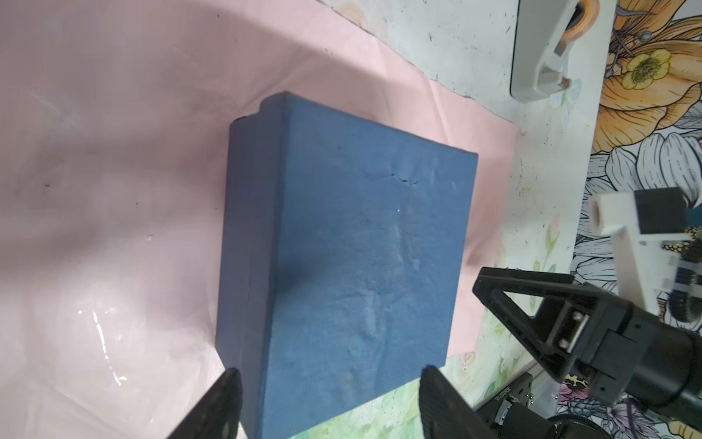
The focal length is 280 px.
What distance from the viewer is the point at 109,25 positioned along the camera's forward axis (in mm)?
120

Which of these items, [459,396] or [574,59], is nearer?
[459,396]

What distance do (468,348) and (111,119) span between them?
40.9cm

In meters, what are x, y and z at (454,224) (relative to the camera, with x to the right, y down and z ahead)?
(0.062, 0.003, 0.177)

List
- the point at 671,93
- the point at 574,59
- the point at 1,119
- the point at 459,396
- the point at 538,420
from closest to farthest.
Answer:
the point at 459,396 < the point at 1,119 < the point at 538,420 < the point at 574,59 < the point at 671,93

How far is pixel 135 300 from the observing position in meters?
0.140

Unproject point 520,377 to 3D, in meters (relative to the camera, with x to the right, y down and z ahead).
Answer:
(0.285, 0.250, 0.501)

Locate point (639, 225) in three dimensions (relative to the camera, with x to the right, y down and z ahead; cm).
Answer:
(21.7, 0.5, 23.2)

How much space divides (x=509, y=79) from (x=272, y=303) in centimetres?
36.0

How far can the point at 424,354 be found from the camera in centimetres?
17.4

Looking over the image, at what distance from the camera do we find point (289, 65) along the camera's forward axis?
17.5 cm

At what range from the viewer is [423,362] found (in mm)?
175

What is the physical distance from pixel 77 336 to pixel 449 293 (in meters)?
0.199

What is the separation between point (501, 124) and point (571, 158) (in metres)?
0.251

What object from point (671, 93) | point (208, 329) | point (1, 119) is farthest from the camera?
point (671, 93)

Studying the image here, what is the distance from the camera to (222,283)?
0.160m

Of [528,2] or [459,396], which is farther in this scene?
[528,2]

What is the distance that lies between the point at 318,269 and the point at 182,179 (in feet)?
0.295

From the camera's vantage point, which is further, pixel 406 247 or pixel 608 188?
pixel 608 188

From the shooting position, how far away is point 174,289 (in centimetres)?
15.1

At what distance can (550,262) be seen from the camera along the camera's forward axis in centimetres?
51.1

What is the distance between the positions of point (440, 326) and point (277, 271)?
0.119m

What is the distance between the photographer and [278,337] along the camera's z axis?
110 millimetres
